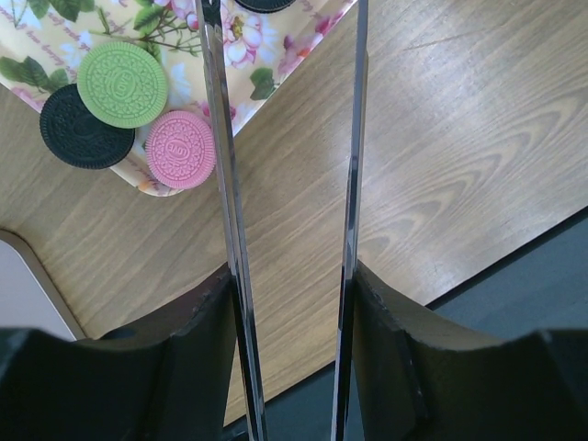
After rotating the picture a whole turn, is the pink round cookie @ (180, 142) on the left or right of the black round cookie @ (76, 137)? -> right
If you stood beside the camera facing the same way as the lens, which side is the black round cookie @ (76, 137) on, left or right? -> left
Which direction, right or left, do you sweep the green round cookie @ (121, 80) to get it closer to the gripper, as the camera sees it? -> right
